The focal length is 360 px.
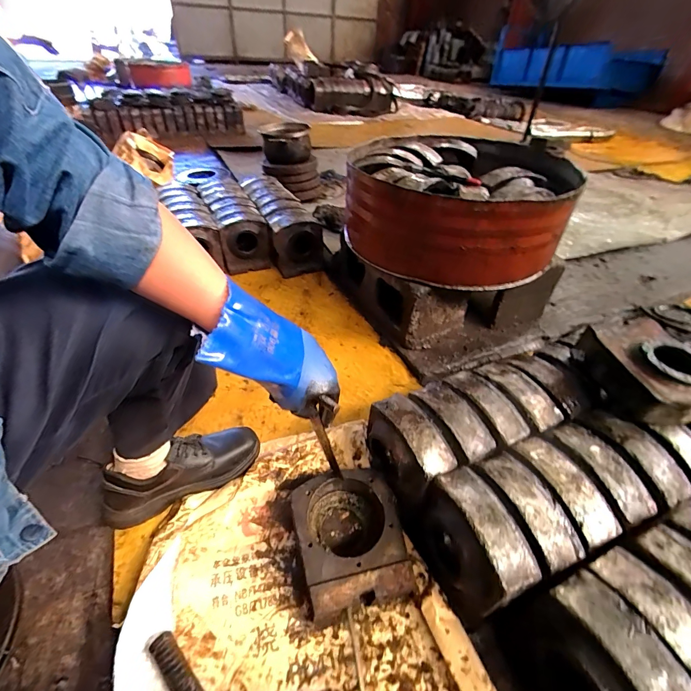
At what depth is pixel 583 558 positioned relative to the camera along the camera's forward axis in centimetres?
45.3

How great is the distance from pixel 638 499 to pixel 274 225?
1.095 metres

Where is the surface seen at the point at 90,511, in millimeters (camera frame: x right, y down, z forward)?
(-443, 287, 628)

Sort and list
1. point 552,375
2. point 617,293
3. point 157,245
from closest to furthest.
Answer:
point 157,245, point 552,375, point 617,293

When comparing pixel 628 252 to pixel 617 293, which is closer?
pixel 617 293

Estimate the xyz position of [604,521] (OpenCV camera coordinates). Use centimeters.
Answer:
(34.0, 23.2, 47.6)

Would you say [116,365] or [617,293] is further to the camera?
[617,293]

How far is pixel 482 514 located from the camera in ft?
1.531

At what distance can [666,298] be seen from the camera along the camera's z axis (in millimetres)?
1104

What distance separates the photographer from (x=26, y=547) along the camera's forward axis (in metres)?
0.321

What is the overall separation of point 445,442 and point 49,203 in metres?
0.533

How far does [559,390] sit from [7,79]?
752 millimetres

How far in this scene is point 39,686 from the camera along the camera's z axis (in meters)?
0.457

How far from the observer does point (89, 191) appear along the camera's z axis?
0.280 m

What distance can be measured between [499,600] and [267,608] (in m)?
0.315

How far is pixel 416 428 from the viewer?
561 millimetres

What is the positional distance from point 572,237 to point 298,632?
153.2 cm

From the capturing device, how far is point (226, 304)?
34.4 cm

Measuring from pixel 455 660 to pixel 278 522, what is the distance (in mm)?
315

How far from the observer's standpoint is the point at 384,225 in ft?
2.588

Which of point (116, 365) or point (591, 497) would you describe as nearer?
point (116, 365)

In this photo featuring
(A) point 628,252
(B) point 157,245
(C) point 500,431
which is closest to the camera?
(B) point 157,245

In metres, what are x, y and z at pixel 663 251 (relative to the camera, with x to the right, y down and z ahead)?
(1.125, -0.332, 1.280)
